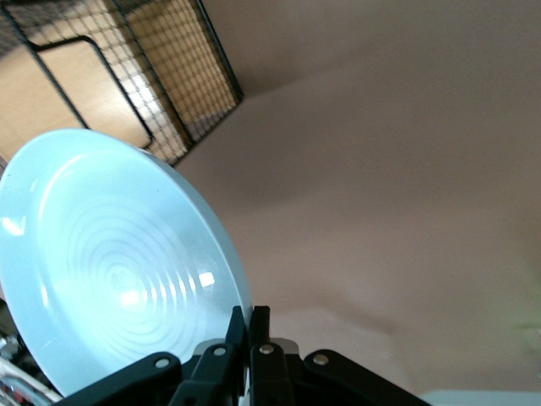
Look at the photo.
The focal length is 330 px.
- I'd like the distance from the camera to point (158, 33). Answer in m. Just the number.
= 0.352
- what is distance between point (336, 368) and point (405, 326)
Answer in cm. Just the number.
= 62.4
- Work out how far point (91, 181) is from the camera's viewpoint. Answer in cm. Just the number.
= 17.8
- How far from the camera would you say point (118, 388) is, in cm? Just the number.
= 9.6
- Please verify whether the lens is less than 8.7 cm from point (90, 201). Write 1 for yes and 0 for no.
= 0
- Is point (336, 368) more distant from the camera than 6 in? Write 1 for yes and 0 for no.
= 0
